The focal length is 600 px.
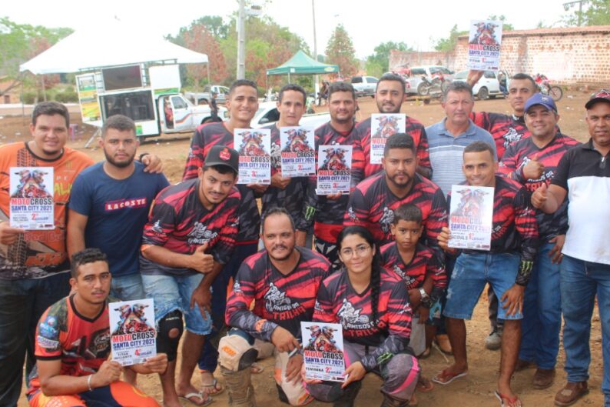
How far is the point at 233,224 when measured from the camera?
4.53m

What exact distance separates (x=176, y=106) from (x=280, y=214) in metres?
17.7

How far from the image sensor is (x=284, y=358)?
437cm

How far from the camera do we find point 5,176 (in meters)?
4.14

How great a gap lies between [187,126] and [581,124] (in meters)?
12.8

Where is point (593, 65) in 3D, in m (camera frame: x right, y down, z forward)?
(11.12, -5.30, 22.88)

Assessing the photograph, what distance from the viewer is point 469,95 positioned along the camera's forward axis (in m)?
5.01

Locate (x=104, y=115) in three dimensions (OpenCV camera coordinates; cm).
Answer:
(-681, -298, 2057)

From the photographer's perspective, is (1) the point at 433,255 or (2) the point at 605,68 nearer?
(1) the point at 433,255

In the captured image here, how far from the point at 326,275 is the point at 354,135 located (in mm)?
1462

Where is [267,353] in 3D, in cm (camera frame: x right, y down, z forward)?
(-35, 140, 556)

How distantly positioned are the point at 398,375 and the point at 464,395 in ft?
3.22

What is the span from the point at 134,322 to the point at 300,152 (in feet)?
6.44

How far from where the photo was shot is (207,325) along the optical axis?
4.53 m

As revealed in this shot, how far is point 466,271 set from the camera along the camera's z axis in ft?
14.8

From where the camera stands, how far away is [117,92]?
2041 centimetres

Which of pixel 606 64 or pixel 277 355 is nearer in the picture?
pixel 277 355

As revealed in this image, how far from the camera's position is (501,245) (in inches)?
171

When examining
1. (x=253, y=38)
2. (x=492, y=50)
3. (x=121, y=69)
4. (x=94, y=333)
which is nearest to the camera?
(x=94, y=333)

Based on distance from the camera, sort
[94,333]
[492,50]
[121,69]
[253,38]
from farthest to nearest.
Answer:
[253,38], [121,69], [492,50], [94,333]

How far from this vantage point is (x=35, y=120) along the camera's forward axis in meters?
4.12

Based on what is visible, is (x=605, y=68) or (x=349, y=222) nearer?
(x=349, y=222)

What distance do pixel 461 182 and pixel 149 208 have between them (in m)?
2.49
